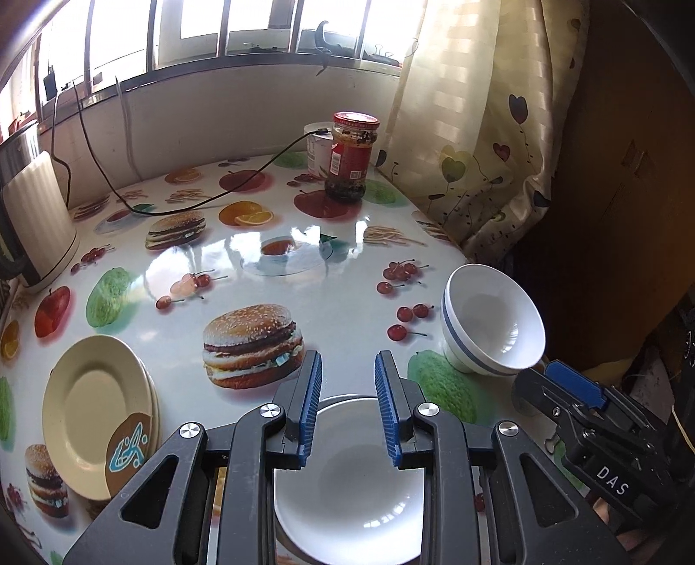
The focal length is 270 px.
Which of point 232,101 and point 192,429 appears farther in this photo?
point 232,101

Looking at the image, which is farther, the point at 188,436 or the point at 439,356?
the point at 439,356

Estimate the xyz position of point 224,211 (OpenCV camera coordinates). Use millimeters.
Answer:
(-179, -119, 353)

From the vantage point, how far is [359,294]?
288mm

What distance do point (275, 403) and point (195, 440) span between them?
0.031 meters

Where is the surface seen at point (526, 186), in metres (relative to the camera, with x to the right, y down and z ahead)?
(0.405, -0.236, 0.462)

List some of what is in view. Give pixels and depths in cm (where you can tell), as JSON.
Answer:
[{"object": "red-lidded jar", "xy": [353, 157], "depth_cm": 34.5}, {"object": "kettle", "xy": [33, 217]}, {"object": "blue band", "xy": [463, 343]}, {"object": "white plate", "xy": [352, 487]}]

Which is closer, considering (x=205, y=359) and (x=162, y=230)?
(x=205, y=359)

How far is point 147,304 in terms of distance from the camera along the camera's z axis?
0.765 ft

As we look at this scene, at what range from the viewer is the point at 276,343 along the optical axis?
0.236 meters

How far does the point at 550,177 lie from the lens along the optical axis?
0.384 m

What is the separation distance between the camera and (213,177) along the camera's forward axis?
1.372 ft

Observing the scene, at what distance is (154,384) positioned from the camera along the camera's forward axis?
7.25 inches

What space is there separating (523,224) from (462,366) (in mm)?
434

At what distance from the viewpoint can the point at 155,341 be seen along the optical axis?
0.689ft

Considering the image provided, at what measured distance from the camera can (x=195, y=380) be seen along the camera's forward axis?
0.197m

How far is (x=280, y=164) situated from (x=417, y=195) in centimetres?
29.3

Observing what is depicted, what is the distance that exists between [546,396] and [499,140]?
605 mm
